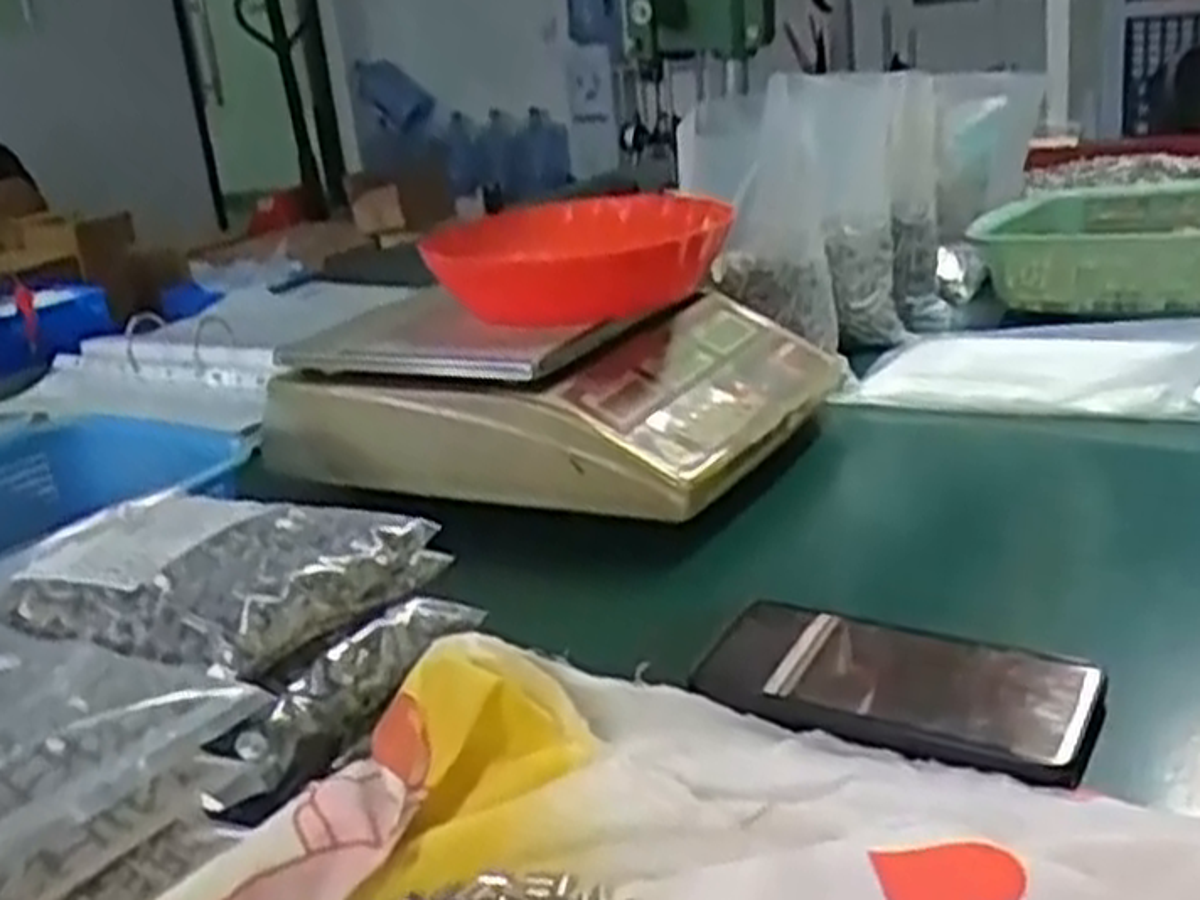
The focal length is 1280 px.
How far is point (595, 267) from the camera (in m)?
0.86
